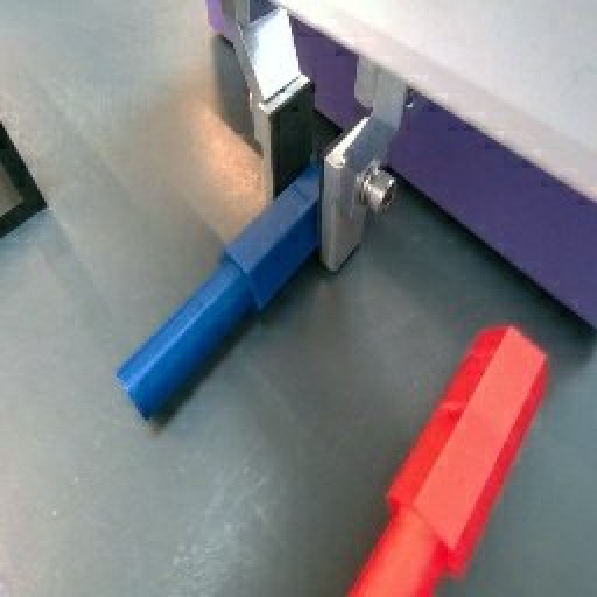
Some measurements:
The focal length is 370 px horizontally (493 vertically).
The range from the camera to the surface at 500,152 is one hundred twenty-five millimetres.
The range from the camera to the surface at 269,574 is one hundred millimetres.
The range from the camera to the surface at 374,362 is one hundred twenty-eight millimetres.
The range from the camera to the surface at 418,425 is one hundred nineteen millimetres.
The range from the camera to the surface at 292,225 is one hundred thirty-two millimetres.
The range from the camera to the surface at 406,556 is eighty-eight millimetres.
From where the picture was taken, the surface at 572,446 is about one hundred seventeen millimetres away.
